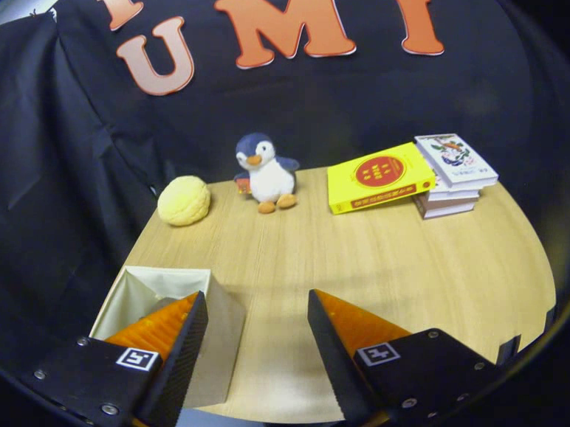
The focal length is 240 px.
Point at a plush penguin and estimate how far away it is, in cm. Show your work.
Pixel: (266, 173)
Edge pixels: (248, 174), (297, 167)
Size in the image = sqrt((297 - 248)^2 + (174 - 167)^2) = 49 px
Real size ≈ 12.9 cm
Distance = focal length * real size / size in the image = 240 * 12.9 / 49 = 63.2 cm
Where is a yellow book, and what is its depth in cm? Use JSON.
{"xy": [380, 177], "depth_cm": 52.8}
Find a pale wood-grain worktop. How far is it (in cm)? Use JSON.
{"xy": [364, 254], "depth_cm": 45.3}
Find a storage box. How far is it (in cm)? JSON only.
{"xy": [157, 291], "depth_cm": 43.2}
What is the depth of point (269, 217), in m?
0.624
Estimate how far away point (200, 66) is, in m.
0.672
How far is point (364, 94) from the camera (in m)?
0.617
